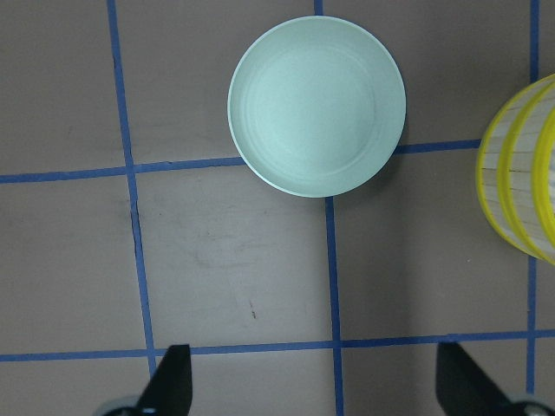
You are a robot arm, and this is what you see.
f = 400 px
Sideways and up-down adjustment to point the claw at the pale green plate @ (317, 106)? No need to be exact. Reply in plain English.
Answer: Needs 3 centimeters right and 14 centimeters up to point at the pale green plate @ (317, 106).
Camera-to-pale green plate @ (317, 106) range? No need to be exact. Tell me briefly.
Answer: Roughly 47 centimeters from the viewpoint.
